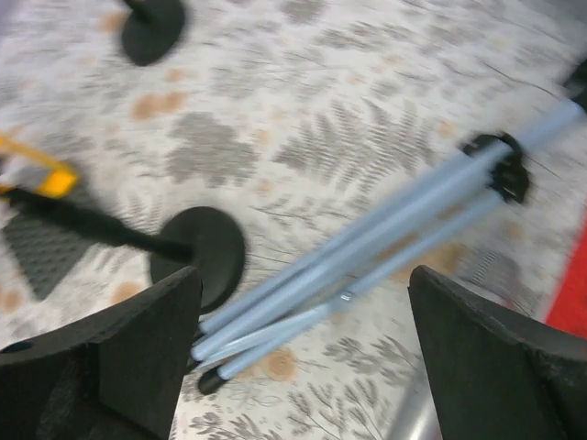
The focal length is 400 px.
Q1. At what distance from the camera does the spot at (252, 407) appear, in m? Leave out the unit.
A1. 0.343

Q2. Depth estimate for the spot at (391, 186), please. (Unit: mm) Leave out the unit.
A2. 353

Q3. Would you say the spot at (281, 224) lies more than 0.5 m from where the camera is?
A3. No

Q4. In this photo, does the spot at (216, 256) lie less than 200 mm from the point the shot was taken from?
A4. No

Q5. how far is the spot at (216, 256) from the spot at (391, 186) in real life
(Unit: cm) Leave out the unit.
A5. 17.5

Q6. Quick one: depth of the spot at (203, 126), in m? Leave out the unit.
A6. 0.456

